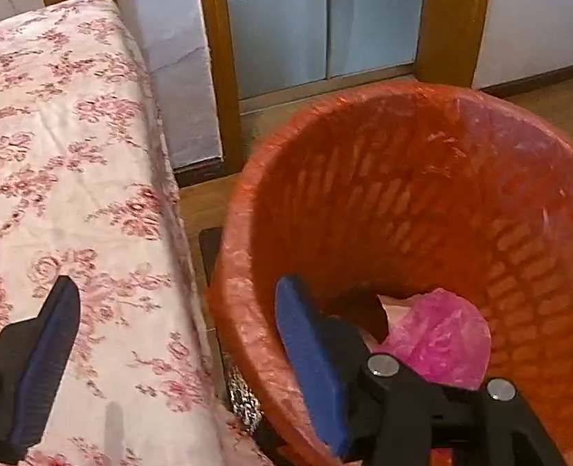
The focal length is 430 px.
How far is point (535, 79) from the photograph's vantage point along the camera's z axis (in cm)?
172.4

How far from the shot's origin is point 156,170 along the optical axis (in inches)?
9.52

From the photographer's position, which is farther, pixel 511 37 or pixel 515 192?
pixel 511 37

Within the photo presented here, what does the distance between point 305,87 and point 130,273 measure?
1.539 m

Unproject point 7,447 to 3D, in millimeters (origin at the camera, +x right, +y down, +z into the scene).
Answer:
(-45, 40, 56)

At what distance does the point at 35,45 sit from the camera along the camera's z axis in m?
0.362

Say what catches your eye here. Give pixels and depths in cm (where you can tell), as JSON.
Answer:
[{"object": "pink bag", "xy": [438, 338], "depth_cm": 33.9}, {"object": "orange bin", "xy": [549, 145]}]

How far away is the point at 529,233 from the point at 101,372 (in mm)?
334

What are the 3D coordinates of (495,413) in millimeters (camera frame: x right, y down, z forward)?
(44, 36, 72)

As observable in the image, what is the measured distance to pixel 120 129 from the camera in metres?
0.258

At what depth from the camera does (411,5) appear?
4.966 feet

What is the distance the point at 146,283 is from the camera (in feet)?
0.605

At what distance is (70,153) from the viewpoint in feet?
0.794

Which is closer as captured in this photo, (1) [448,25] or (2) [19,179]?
(2) [19,179]

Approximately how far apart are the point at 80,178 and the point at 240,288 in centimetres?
11.8

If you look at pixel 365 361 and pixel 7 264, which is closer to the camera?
pixel 365 361

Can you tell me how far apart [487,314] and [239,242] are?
29.7cm

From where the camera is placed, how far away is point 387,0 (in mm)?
1455
